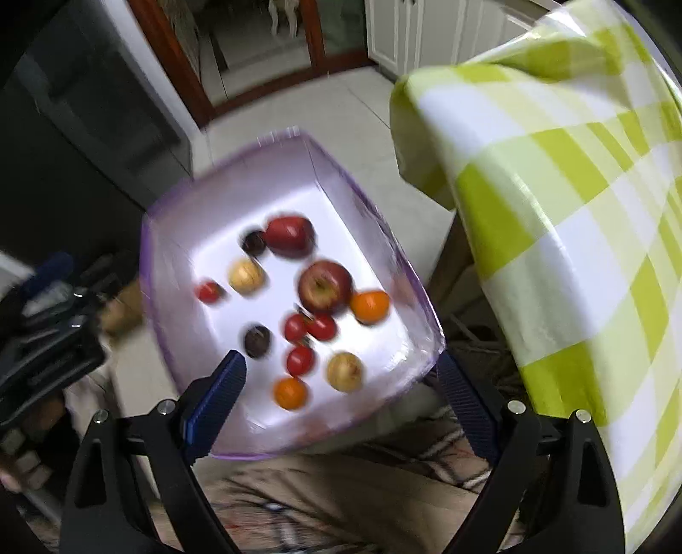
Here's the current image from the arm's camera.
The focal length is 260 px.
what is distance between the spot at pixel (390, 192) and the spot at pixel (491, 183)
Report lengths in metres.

roughly 0.867 m

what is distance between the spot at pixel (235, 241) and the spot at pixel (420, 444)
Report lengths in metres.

roughly 0.378 m

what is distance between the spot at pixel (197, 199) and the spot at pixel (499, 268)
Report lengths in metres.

roughly 0.366 m

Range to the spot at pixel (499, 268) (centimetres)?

roughly 13.4 cm

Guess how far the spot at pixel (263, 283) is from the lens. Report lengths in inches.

roughly 14.4 in

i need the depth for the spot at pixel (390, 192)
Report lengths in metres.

roughly 0.935 m

